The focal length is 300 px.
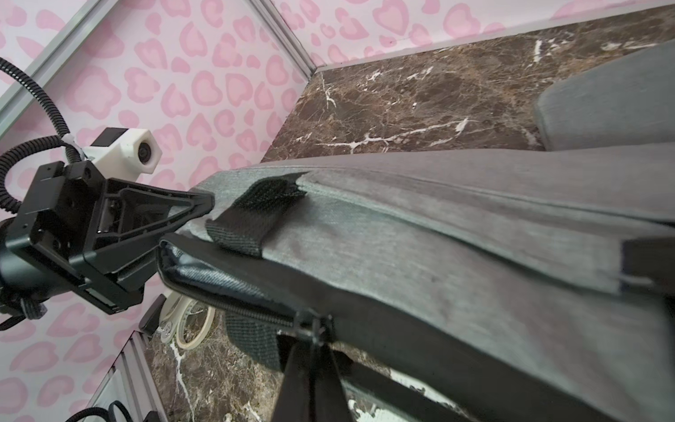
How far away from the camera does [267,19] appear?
0.675m

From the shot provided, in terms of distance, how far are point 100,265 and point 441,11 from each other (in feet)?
1.884

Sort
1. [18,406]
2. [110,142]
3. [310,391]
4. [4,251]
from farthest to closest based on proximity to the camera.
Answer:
[18,406] > [110,142] > [4,251] > [310,391]

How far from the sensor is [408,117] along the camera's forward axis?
0.482 meters

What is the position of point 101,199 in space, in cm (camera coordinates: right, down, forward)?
(-16.8, -0.8, 19.6)

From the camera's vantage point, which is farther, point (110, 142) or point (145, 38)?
point (145, 38)

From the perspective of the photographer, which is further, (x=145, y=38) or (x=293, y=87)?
(x=293, y=87)

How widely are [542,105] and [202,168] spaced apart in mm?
632

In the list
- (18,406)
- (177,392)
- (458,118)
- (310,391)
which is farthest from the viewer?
(18,406)

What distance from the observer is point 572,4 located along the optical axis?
0.418 m

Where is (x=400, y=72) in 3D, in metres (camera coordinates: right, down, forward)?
(0.112, -0.237, 0.549)

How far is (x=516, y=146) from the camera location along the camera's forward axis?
366 mm

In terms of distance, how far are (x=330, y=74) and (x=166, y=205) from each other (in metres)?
0.570

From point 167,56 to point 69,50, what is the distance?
0.552ft

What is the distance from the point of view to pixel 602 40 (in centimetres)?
37.0

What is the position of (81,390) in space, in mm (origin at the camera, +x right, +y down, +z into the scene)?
(-538, 350, 599)

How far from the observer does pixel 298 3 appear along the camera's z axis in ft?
2.063

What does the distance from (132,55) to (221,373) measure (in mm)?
562

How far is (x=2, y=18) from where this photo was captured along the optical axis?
0.401 m

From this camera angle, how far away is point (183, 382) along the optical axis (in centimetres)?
48.6

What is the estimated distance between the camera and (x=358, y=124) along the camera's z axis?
0.543 metres

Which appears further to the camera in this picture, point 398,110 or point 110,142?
point 398,110

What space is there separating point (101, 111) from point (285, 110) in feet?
1.381
